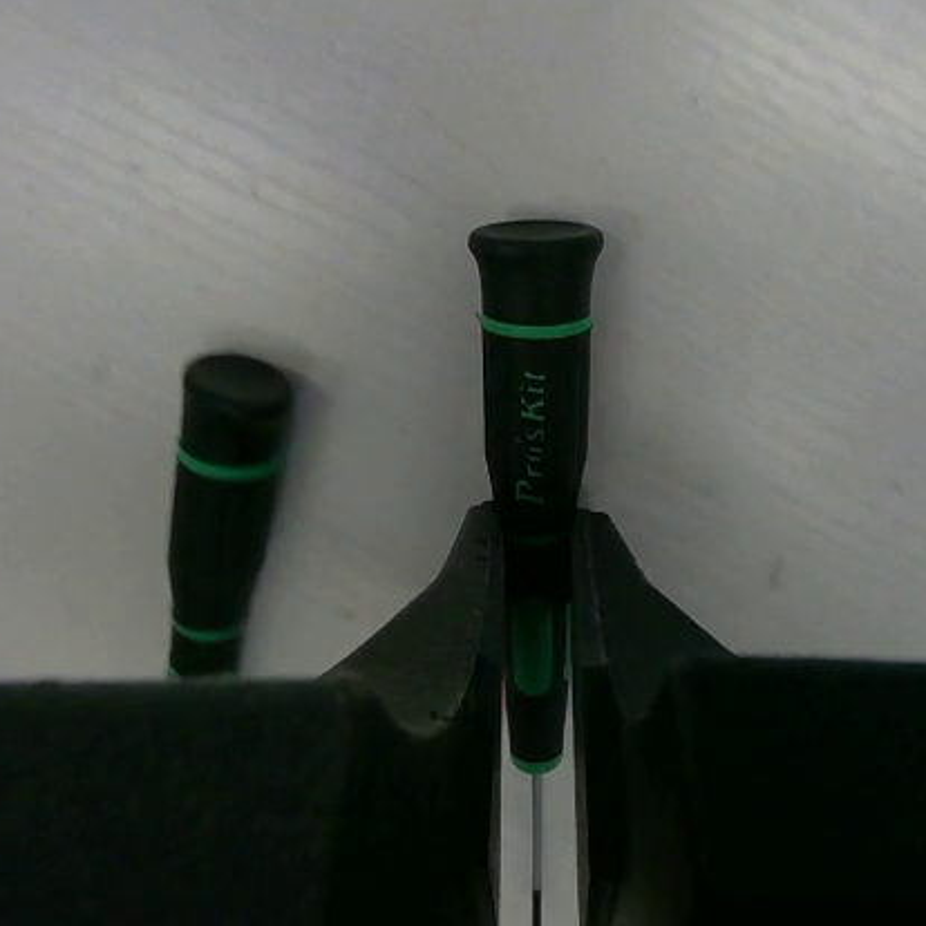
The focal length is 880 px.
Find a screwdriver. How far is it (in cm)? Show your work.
Pixel: (235, 394)
Opposite edges: (173, 512), (271, 521)
Span in pixels = sqrt((271 - 173)^2 + (521 - 512)^2) = 98 px
True span: about 1.5 cm
Depth = focal length * true span / span in pixels = 880 * 1.5 / 98 = 13.5 cm
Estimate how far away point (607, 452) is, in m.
0.149
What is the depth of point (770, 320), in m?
0.140
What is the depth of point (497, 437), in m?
0.134
